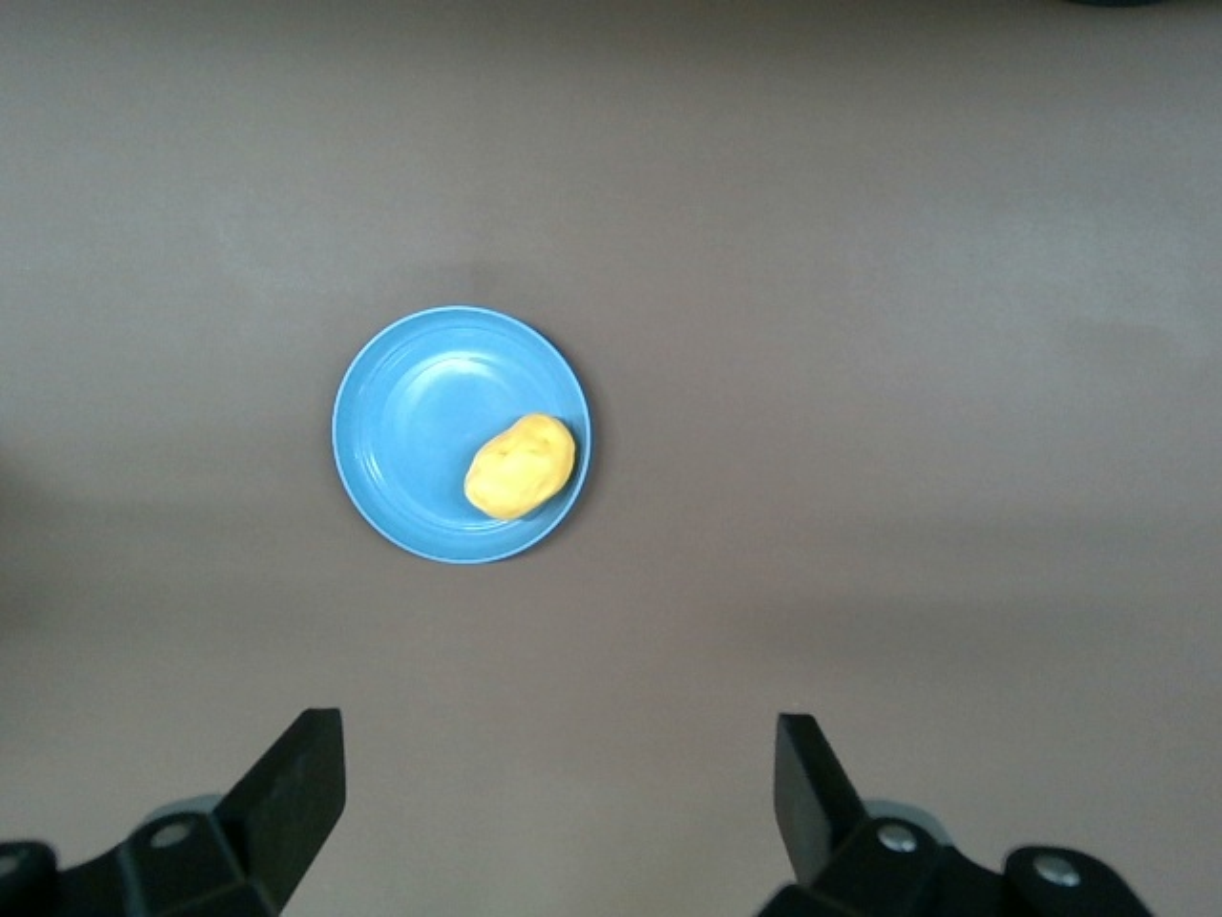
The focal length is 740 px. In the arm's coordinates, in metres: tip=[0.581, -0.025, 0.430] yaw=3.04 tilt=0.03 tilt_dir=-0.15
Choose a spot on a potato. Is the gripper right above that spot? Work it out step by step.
Potato: pixel (520, 465)
Where the gripper would land: (611, 474)
Gap right in the picture ≈ -0.065 m
Gap up in the picture ≈ 0.014 m
Picture right, in the arm's axes = (cos(yaw), sin(yaw)) = (cos(3.04), sin(3.04)) = (-0.995, 0.101)
Picture up, in the arm's axes = (-sin(yaw), cos(yaw)) = (-0.101, -0.995)
Move = gap right × picture right + gap up × picture up = -0.065 × (-0.995, 0.101) + 0.014 × (-0.101, -0.995) = (0.063, -0.020) m
Target = tip + move = (0.581, -0.025) + (0.063, -0.020) = (0.644, -0.045) m
Distance to move = √(0.063² + (-0.020)²) = 0.066 m
Lined up (within 0.02 m)? 0.066 ≥ 0.02, so no
